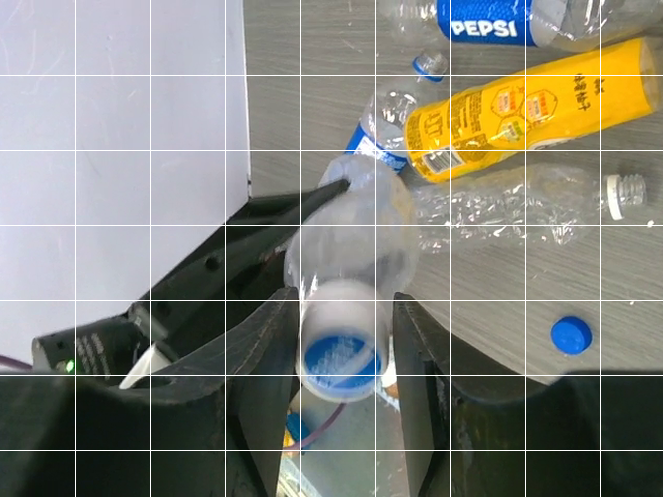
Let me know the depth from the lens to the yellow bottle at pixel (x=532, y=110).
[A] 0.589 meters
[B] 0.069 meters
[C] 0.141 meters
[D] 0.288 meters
D
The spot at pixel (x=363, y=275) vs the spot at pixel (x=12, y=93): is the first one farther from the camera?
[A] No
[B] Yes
A
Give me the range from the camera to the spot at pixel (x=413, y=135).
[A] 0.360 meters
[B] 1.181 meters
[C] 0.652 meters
A
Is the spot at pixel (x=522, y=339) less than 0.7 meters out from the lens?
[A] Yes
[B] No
A
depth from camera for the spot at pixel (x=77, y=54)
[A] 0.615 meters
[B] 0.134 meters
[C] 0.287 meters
A
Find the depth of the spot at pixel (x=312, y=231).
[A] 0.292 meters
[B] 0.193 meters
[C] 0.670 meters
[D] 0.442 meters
B
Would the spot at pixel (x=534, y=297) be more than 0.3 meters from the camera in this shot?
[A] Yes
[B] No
A
